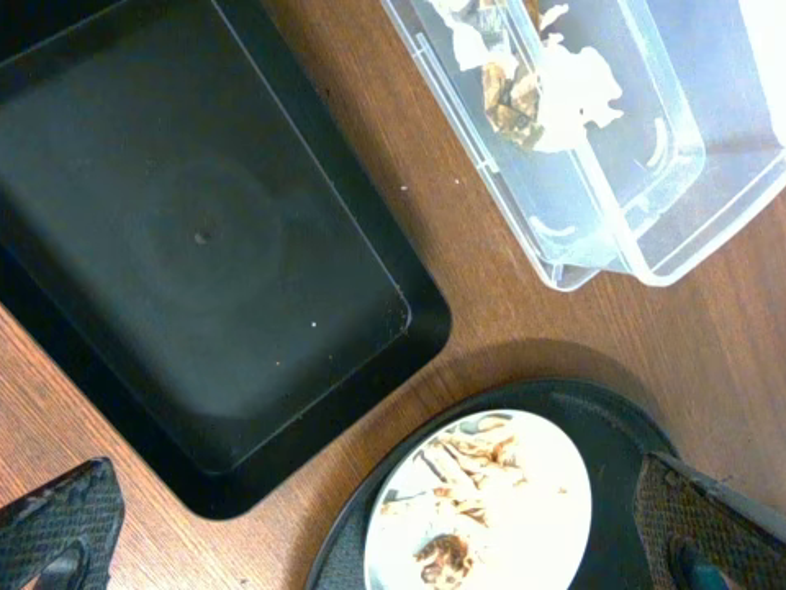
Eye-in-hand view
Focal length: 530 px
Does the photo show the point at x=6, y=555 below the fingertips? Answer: Yes.
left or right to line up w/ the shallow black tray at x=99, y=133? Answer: Confirmed: left.
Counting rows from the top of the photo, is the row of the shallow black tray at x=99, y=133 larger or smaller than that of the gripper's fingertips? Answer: The row number is smaller for the shallow black tray at x=99, y=133.
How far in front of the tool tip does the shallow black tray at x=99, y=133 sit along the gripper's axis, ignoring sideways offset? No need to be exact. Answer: Looks like 0.22 m.
